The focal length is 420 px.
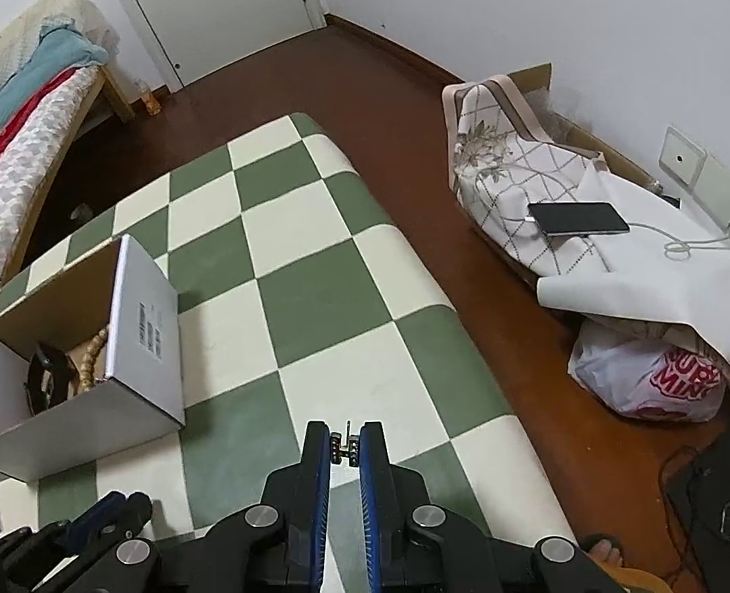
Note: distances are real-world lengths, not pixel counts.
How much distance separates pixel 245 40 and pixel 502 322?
6.791ft

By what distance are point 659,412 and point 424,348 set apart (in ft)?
1.606

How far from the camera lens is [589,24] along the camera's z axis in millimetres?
558

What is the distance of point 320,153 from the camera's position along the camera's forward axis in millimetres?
376

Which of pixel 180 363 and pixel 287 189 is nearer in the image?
pixel 180 363

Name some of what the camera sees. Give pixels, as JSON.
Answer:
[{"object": "small earring", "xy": [346, 442]}]

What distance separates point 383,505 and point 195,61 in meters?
2.423

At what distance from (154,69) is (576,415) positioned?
2.372 m

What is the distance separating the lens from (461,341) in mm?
236

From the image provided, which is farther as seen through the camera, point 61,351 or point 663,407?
point 663,407

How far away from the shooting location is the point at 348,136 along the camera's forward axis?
121.9 cm

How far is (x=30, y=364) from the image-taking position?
26.9cm

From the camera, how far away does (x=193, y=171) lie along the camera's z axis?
42.1 centimetres

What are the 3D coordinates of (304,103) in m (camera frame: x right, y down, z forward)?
(-0.217, -0.724, 1.429)

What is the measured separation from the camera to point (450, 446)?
0.653 feet

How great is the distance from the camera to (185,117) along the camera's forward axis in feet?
5.468

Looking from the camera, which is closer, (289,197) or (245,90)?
(289,197)

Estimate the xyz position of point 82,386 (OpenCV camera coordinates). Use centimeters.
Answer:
(-21.8, 6.6, 26.4)
